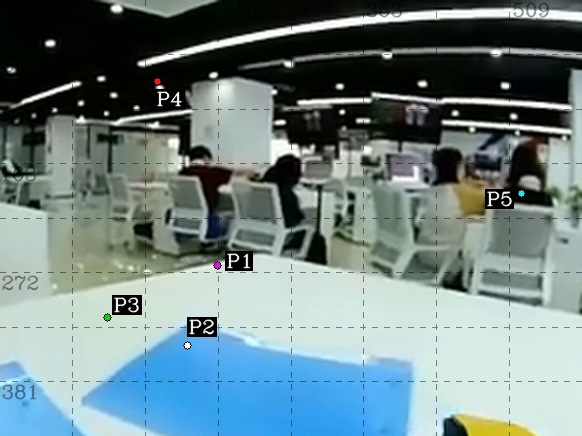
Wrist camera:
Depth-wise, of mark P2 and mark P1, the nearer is mark P2.
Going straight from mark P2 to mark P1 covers 1.7 feet.
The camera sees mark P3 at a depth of 2.0 feet.
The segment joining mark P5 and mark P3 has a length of 8.3 feet.
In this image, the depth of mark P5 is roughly 7.8 feet.
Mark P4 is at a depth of 18.1 feet.
